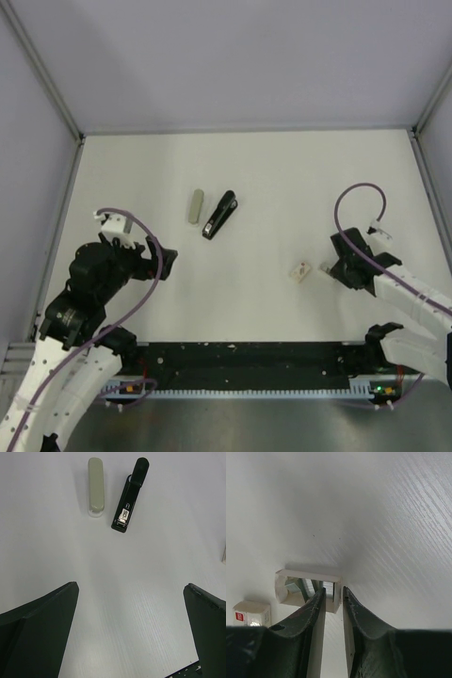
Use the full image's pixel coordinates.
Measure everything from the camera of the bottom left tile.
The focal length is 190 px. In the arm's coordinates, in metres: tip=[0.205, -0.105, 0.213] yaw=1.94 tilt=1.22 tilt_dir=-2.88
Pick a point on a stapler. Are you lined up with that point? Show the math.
Stapler: pixel (126, 502)
Spot straight below the gripper: (98, 610)
Error right in the image ~ 0.037 m
Error up in the image ~ 0.199 m
Image right, in the arm's axes = (cos(yaw), sin(yaw)) = (cos(1.94), sin(1.94)) = (-0.361, 0.933)
Image up, in the arm's axes = (-sin(yaw), cos(yaw)) = (-0.933, -0.361)
Move = error right * image right + error up * image up = 0.037 * (-0.361, 0.933) + 0.199 * (-0.933, -0.361) = (-0.199, -0.037) m
New position = tip + move = (0.205, -0.105) + (-0.199, -0.037) = (0.006, -0.142) m
Distance to move = sqrt((-0.199)**2 + (-0.037)**2) = 0.202 m
Lined up (within 0.02 m)? 0.202 >= 0.02, so no
